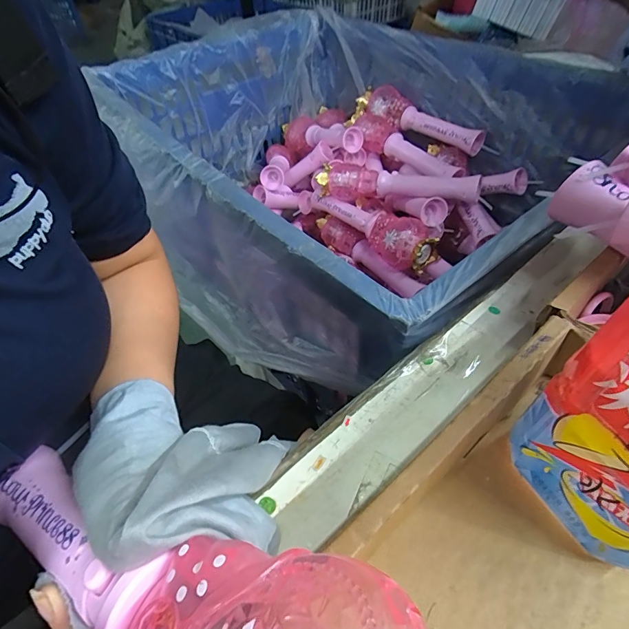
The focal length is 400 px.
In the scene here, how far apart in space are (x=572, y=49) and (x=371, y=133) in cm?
35.6

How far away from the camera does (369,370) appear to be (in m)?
0.406

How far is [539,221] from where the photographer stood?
375mm

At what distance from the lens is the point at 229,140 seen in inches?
38.73

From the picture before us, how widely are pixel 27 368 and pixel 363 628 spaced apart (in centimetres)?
21.0

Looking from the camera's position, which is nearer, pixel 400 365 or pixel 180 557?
pixel 180 557

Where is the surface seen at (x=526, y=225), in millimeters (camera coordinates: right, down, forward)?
(203, -86, 381)

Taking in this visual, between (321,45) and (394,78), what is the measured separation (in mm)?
226

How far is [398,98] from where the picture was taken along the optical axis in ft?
2.801

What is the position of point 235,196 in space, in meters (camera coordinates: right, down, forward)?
(-0.088, -0.131, 0.440)

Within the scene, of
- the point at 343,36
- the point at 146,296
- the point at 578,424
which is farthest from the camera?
the point at 343,36

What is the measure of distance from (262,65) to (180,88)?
0.704 feet

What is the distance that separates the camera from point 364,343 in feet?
1.248

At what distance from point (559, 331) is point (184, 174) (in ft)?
1.460

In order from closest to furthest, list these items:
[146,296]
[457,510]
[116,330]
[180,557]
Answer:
1. [180,557]
2. [457,510]
3. [116,330]
4. [146,296]

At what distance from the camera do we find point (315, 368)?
0.476m

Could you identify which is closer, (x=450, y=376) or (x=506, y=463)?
(x=506, y=463)

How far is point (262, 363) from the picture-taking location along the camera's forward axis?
0.535 metres

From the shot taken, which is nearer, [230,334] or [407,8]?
[230,334]

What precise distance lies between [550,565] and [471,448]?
0.072m

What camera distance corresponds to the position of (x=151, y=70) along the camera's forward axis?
2.632ft

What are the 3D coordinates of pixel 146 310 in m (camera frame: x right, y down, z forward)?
(-0.133, -0.004, 0.315)

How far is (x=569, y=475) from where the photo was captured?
0.668ft
